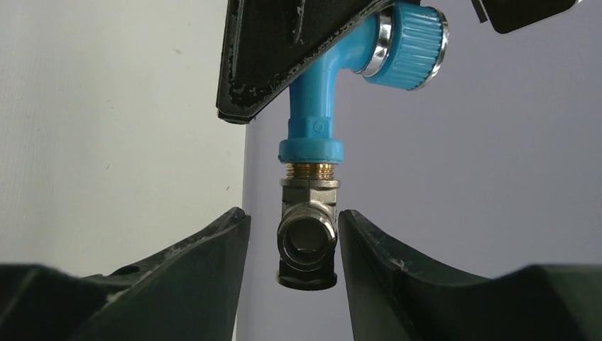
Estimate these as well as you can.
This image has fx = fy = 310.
- what is distance of pixel column 102, row 100 to the camera
[1] 450 millimeters
[2] 740 millimeters
[3] 1216 millimeters
- [1] 450 millimeters
- what is distance of pixel column 430, row 52 to the camera
[1] 65 millimeters
[2] 130 millimeters
[3] 33 millimeters
[4] 17 millimeters
- [2] 130 millimeters
- what is distance of pixel column 113, row 99 to the camera
[1] 280 millimeters
[2] 466 millimeters
- [2] 466 millimeters
- what is distance of pixel column 157, row 232 to the camera
[1] 994 millimeters
[2] 550 millimeters
[3] 1796 millimeters
[4] 304 millimeters
- [2] 550 millimeters
- what is distance of pixel column 483, row 36 to the camera
[1] 660 millimeters
[2] 2259 millimeters
[3] 1221 millimeters
- [1] 660 millimeters
